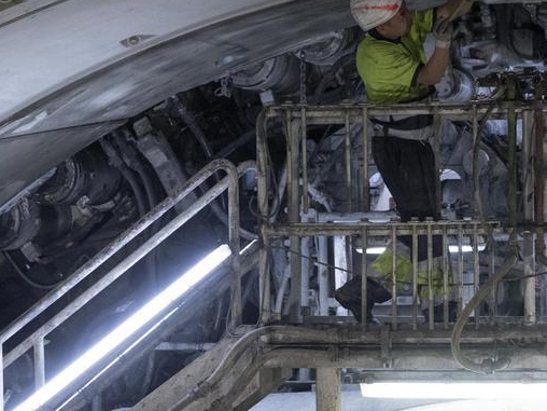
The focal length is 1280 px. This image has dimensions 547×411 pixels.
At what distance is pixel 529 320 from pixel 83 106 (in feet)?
11.9

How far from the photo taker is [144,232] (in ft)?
35.4

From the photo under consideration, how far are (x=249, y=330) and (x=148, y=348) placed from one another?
2.86 meters

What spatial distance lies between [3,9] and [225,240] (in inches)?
194

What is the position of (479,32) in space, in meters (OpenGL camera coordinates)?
(1.58, 1.32, -9.77)

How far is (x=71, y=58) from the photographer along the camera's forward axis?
730 cm

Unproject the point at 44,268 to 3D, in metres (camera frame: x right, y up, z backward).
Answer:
(-1.89, -0.52, -10.69)

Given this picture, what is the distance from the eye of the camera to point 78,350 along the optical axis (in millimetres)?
10548

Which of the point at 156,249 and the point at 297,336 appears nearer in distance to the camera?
the point at 297,336

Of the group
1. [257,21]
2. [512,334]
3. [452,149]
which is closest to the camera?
[512,334]

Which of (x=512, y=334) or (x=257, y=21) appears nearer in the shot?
(x=512, y=334)

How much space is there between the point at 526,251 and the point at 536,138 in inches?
22.4

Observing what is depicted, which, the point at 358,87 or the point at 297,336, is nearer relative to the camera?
the point at 297,336

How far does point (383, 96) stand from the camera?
695 cm

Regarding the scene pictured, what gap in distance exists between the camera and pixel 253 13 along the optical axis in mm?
7688

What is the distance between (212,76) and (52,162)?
1.35 m

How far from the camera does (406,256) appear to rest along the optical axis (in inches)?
268

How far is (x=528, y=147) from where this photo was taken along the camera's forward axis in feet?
21.7

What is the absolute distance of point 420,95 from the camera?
6945 mm

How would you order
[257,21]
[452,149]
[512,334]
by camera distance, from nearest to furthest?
1. [512,334]
2. [257,21]
3. [452,149]

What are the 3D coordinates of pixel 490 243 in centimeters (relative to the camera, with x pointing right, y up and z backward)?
(107, -19, -625)

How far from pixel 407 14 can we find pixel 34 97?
2359 millimetres

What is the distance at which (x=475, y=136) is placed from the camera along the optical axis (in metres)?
6.18
